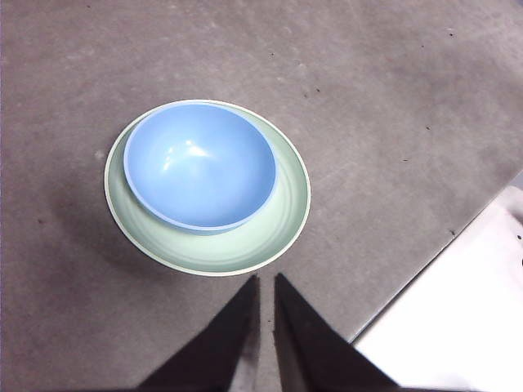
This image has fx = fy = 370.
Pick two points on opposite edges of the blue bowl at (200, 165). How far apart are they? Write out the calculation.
Physical size: about 13.7 cm
Opposite edges: (132, 133), (267, 200)
Apparent size = sqrt((267 - 132)^2 + (200 - 133)^2) = 151 px
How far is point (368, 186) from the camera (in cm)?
44.7
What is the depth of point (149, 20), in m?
0.484
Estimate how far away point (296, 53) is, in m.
0.529
